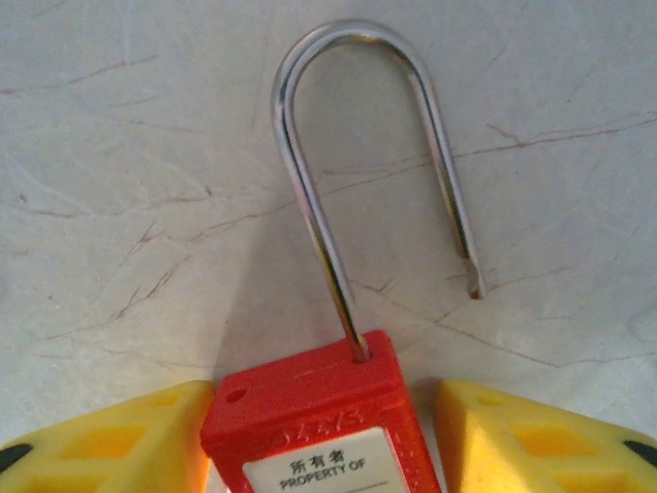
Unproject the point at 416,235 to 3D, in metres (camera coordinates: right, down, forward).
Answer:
(0.018, -0.002, 0.083)

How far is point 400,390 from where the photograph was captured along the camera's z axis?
0.071m

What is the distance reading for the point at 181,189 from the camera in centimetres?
7.9

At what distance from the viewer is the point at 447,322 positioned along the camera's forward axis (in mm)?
88

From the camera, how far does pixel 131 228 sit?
81 millimetres

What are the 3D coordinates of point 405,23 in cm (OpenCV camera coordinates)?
(1.4, -3.9, 7.2)

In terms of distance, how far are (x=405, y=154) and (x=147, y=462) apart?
6.7cm

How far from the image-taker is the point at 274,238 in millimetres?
82

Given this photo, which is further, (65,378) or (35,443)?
(65,378)

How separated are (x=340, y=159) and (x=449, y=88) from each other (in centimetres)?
2.4

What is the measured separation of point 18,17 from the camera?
0.070 m

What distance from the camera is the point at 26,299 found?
85 mm

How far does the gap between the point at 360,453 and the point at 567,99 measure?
0.076 meters

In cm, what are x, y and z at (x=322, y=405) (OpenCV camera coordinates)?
(-0.1, 2.8, 7.1)

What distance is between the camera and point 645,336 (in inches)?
3.54

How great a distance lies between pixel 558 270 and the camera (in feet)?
0.279

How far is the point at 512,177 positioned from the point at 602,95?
0.021 metres

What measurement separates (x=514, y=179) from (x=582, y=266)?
0.080ft

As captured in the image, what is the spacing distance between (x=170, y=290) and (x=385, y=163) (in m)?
0.052
